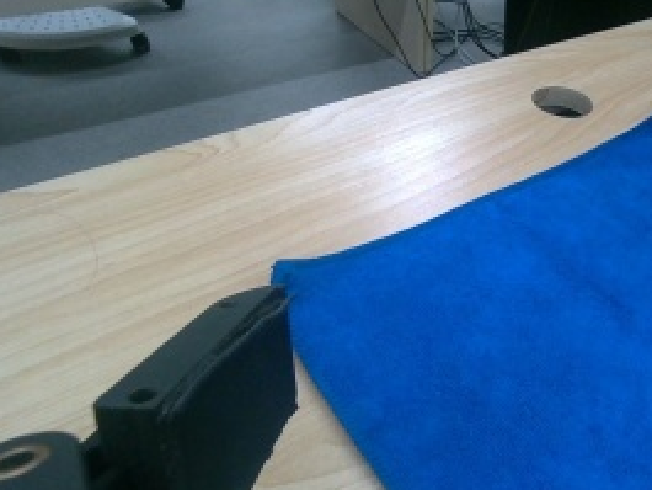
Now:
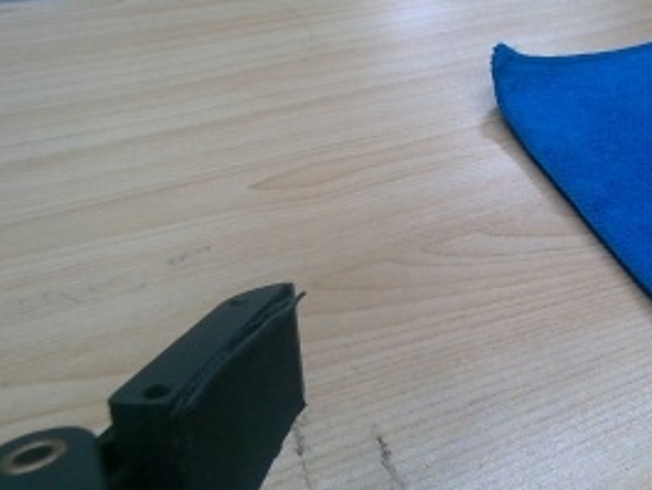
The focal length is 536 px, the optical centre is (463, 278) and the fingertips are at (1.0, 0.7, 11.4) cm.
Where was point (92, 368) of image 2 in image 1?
out of view
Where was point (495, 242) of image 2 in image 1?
out of view
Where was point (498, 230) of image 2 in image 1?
[272, 478]
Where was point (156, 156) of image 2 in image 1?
out of view
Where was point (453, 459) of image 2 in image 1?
out of view
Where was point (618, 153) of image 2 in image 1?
[400, 358]
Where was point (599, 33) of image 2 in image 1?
[396, 206]
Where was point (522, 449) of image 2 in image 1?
out of view
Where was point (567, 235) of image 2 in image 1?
[341, 470]
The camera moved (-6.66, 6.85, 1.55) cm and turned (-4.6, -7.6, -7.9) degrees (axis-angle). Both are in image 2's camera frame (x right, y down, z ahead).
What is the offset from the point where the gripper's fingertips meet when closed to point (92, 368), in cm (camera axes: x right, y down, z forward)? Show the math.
In image 1: out of view, so can't triangulate
Estimated depth ≈ 15.4 cm
Right of the camera = (x - centre x) × depth / focal length = (92 - 463) × 15.4 / 536 = -10.7 cm
Down from the camera = (y - centre y) × depth / focal length = (368 - 278) × 15.4 / 536 = 2.6 cm
Offset = (right, down, depth) - fingertips = (-10.7, 2.6, 15.4) - (1.0, 0.7, 11.4) = (-11.7, 1.9, 4.0) cm
Between the fingers? no
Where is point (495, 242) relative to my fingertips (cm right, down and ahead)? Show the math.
In image 1: out of view, so can't triangulate
Estimated depth ≈ 19.7 cm
Right of the camera = (x - centre x) × depth / focal length = (495 - 463) × 19.7 / 536 = 1.2 cm
Down from the camera = (y - centre y) × depth / focal length = (242 - 278) × 19.7 / 536 = -1.3 cm
Offset = (right, down, depth) - fingertips = (1.2, -1.3, 19.7) - (1.0, 0.7, 11.4) = (0.2, -2.0, 8.3) cm
Between the fingers? no
